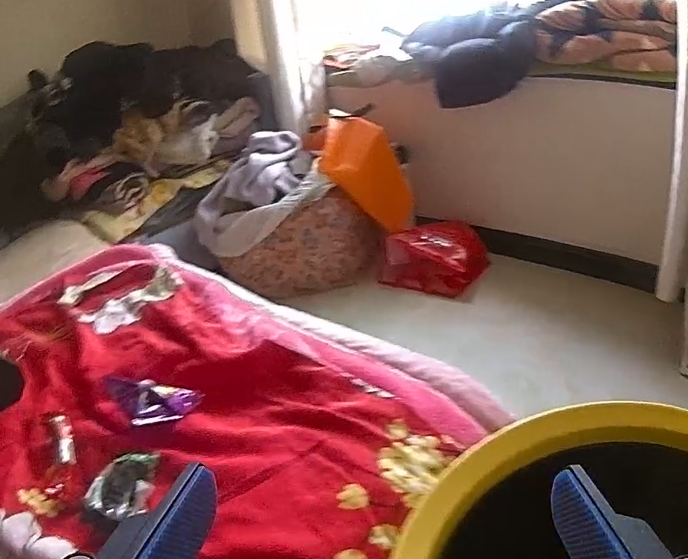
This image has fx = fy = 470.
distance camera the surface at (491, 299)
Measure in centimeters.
I'd estimate 142 centimeters.

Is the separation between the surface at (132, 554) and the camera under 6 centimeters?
no

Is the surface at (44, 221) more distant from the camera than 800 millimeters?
yes

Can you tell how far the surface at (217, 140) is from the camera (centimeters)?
The depth is 181 centimeters.

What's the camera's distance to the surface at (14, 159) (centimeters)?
Approximately 175 centimeters.

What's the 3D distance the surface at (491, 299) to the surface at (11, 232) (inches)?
roughly 78 inches

